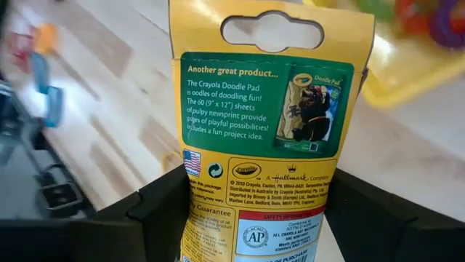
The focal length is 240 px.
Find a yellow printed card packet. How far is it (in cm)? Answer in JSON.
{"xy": [263, 138], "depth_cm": 7.7}
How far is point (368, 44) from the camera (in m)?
0.072
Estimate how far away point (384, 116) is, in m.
0.175
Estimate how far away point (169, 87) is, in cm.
27.8
